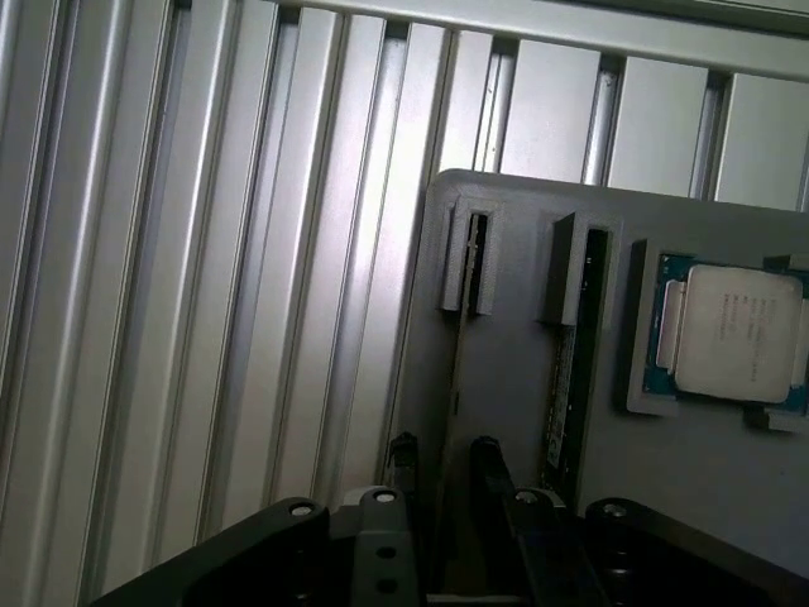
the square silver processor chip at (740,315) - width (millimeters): 39
